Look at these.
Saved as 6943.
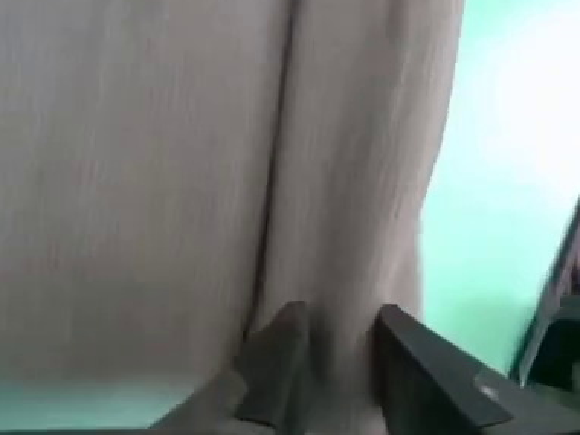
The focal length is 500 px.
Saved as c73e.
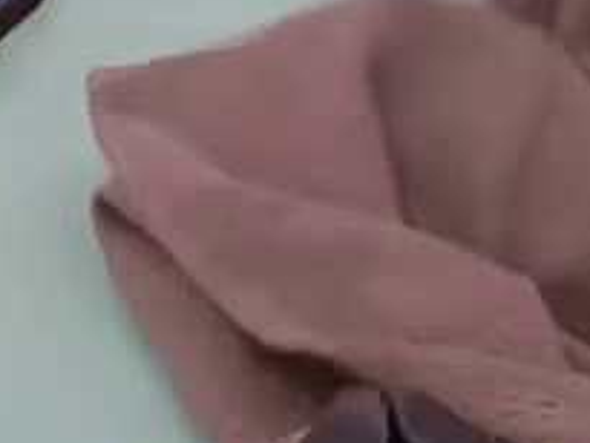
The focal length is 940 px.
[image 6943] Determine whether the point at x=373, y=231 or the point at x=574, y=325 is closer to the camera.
the point at x=373, y=231

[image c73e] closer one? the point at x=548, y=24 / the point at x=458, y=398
the point at x=458, y=398

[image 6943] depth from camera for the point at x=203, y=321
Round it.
0.13m

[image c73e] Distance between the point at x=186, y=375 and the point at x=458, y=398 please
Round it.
0.12m

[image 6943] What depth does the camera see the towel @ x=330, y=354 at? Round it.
0.10m

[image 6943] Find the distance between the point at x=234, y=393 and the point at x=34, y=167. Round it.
0.07m

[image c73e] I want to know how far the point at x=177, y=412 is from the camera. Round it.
0.34m

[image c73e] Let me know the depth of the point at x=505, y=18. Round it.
0.38m

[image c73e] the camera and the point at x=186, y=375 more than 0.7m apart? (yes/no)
no

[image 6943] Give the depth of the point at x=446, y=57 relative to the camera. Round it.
0.11m

